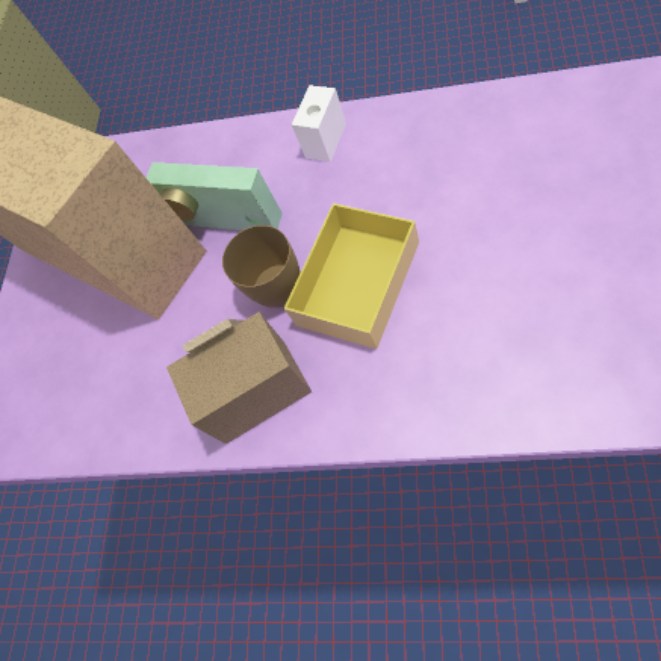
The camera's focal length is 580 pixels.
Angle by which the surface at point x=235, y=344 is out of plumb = 90 deg
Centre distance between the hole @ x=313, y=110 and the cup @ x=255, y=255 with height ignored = 0.218 meters
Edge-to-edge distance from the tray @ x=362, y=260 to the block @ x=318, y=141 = 0.102 meters
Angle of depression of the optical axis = 62 deg
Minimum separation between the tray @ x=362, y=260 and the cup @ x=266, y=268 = 0.005 meters
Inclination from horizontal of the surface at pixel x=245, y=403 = 89 deg
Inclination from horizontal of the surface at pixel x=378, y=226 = 89 deg
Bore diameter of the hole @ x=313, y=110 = 0.018 meters
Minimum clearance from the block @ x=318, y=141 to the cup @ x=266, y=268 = 0.153 meters
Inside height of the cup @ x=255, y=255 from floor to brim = 0.072 meters
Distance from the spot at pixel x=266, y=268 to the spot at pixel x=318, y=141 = 0.176 meters
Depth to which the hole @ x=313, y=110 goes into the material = 0.011 meters
